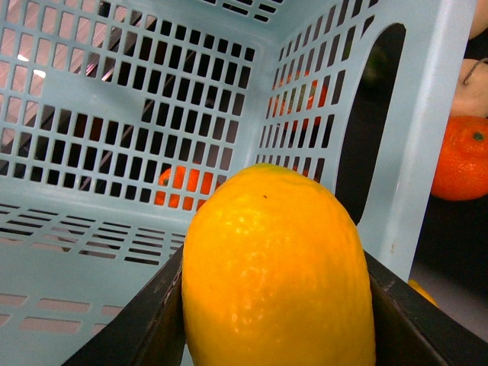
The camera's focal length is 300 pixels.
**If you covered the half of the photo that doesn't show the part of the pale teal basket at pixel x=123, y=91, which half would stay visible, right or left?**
Left

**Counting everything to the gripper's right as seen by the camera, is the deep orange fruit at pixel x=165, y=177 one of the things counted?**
No

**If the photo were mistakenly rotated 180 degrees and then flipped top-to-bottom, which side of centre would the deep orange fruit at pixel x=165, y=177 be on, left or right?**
Right

